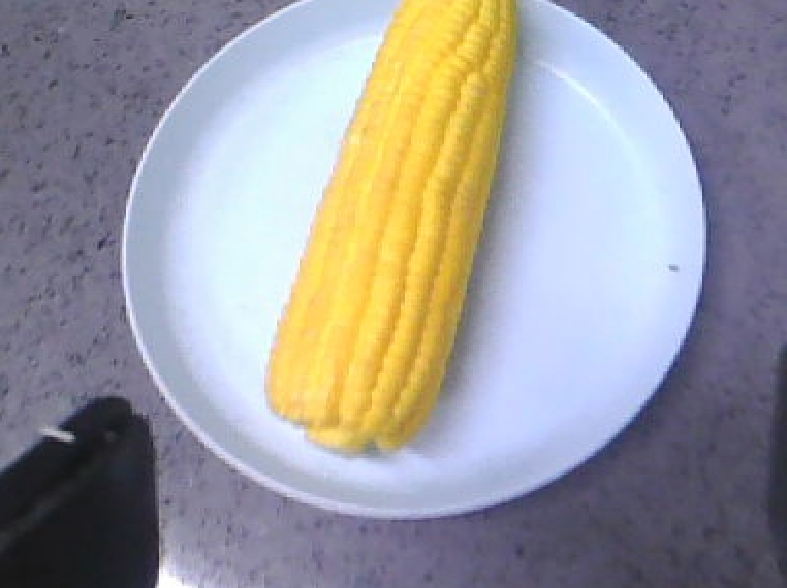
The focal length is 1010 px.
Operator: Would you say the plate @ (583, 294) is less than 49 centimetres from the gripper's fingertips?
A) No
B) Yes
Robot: B
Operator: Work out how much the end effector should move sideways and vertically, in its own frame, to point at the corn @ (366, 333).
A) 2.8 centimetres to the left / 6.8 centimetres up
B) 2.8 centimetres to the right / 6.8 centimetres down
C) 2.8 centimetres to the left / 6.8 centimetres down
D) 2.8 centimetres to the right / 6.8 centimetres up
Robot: C
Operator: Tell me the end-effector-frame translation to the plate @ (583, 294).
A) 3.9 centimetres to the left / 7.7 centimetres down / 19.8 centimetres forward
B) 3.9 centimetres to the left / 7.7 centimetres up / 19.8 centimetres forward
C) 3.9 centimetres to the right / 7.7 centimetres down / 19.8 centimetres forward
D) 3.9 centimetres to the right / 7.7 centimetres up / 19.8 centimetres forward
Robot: C
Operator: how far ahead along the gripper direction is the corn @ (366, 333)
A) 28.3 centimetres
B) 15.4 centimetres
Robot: B
